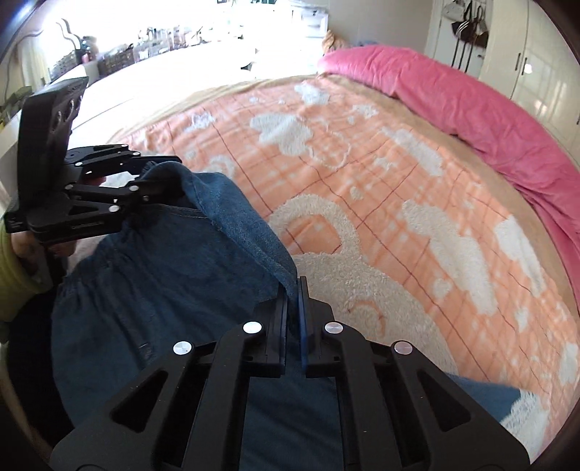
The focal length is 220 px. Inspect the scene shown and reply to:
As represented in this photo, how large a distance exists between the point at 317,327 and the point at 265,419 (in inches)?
4.35

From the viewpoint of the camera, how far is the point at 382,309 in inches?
7.10

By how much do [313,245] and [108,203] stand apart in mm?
184

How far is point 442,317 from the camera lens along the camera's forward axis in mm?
171

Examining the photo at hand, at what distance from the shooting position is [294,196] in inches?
10.04

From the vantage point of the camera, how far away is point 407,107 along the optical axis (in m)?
0.51

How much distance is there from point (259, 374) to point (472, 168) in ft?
1.64

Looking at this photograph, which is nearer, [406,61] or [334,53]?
[406,61]

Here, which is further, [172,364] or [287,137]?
[287,137]

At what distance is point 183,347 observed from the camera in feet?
0.20

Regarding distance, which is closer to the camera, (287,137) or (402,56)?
(287,137)

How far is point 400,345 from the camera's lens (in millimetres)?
62

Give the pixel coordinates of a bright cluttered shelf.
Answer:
(127, 54)

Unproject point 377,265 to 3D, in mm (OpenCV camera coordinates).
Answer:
(87, 34, 207)

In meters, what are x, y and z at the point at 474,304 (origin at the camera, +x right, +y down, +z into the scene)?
(0.205, 0.082, 0.174)

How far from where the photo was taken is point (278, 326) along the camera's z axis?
0.08 m

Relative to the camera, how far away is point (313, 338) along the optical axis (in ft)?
0.24

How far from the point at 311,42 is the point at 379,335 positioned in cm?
163.1
